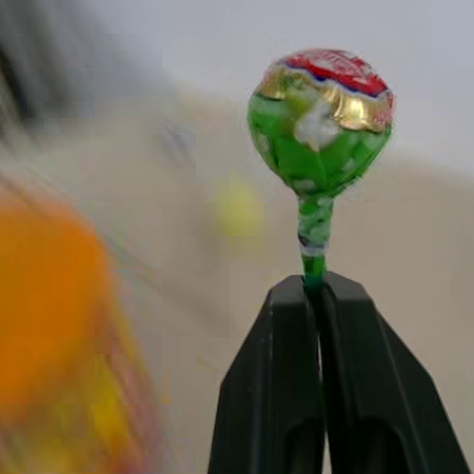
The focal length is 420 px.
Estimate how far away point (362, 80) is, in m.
0.08
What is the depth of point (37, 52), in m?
0.88
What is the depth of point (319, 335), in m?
0.08
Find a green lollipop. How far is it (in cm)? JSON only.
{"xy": [322, 121], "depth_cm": 7.7}
